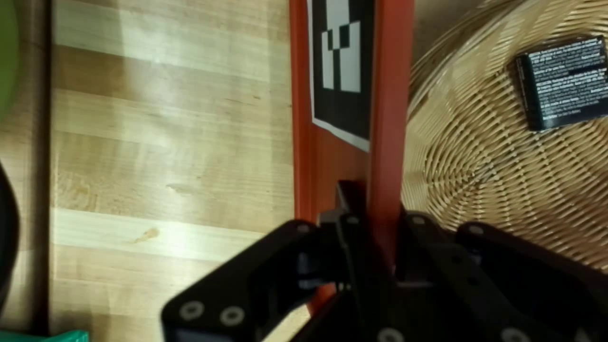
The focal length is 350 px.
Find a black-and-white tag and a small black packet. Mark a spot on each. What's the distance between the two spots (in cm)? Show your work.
Black-and-white tag: pixel (344, 43), depth ≈ 13.7 cm
Small black packet: pixel (565, 80), depth ≈ 20.3 cm
Offset in the image plane ≈ 13.6 cm
Depth offset = 20.3 − 13.7 = 6.6 cm
Distance = √(offset in the image plane² + depth offset²) = √(13.6² + 6.6²) = 15.1 cm
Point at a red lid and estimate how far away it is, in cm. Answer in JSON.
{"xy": [387, 119], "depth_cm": 11.0}
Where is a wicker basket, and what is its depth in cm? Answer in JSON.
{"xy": [475, 176], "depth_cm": 23.1}
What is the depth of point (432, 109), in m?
0.20
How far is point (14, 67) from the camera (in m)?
0.17
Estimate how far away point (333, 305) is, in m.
0.09
